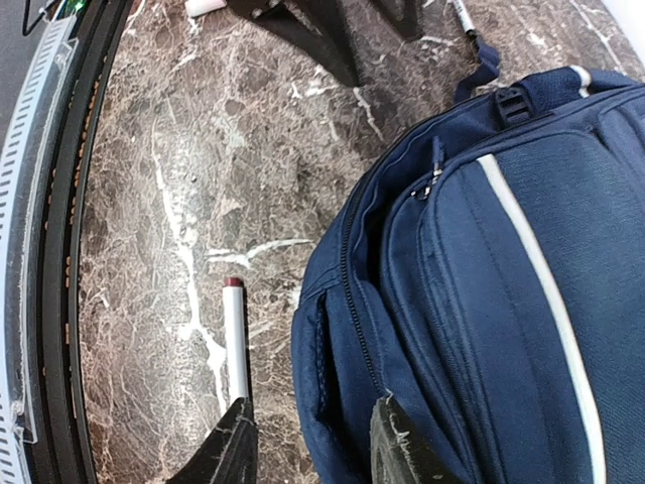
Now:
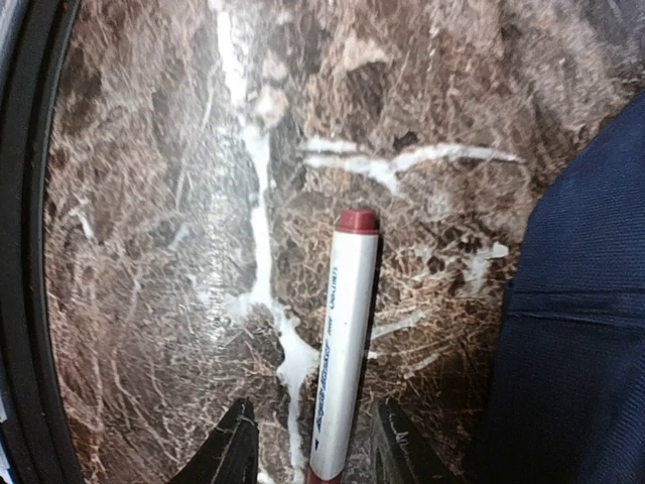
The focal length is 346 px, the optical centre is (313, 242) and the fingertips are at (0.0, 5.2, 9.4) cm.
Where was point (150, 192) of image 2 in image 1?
[139, 281]
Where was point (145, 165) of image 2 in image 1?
[135, 269]
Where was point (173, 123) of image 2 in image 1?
[148, 248]
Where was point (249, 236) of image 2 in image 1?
[187, 297]
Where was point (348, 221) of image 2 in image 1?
[226, 282]
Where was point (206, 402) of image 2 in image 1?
[173, 388]
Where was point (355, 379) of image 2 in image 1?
[243, 360]
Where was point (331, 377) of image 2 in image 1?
[231, 361]
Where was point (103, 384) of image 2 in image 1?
[114, 391]
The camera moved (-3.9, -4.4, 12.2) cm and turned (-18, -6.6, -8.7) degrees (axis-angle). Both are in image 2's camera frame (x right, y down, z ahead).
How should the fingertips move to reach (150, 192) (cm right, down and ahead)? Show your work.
In image 1: (139, 281)
Lens distortion: too large to triangulate
Depth ≈ 11.0 cm
Right of the camera ≈ -5.6 cm
Down from the camera ≈ -1.7 cm
From the fingertips = (right, down, depth) − fingertips = (-5.6, -1.7, 11.0) − (0.0, 5.2, 9.4) = (-5.6, -6.9, 1.6) cm
Would closing now pinch that exact spot? no
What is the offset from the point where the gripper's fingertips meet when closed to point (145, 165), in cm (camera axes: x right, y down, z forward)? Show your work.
In image 1: (135, 269)
Lens distortion: too large to triangulate
Depth ≈ 10.9 cm
Right of the camera ≈ -5.9 cm
Down from the camera ≈ -2.7 cm
From the fingertips = (right, down, depth) − fingertips = (-5.9, -2.7, 10.9) − (0.0, 5.2, 9.4) = (-5.9, -7.9, 1.5) cm
Would closing now pinch that exact spot? no
